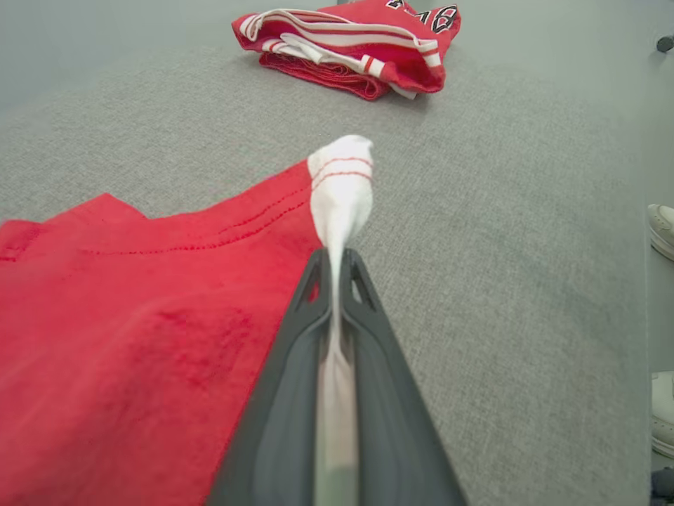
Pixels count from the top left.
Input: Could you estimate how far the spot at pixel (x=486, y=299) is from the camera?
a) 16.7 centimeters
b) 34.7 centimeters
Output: a) 16.7 centimeters
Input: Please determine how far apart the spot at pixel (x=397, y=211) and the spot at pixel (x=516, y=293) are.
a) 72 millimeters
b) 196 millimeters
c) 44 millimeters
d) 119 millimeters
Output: a) 72 millimeters
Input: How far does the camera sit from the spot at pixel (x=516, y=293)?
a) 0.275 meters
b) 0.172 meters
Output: b) 0.172 meters
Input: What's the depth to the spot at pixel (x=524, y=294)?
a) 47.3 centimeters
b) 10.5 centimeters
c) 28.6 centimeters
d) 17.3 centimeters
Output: d) 17.3 centimeters
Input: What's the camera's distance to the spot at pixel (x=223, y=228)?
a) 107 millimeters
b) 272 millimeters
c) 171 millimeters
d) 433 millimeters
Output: c) 171 millimeters
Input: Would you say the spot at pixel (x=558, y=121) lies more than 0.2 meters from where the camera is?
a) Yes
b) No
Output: a) Yes
